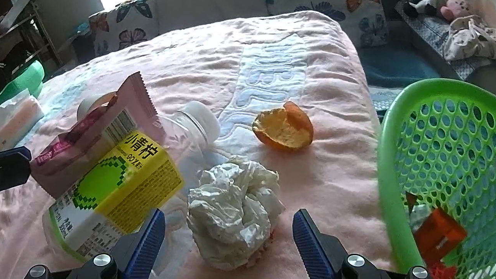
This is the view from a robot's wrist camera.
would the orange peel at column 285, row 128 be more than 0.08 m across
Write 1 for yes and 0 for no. 0
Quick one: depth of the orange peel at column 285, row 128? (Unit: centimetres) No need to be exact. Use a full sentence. The distance between the lens and the orange peel at column 285, row 128 is 18 cm.
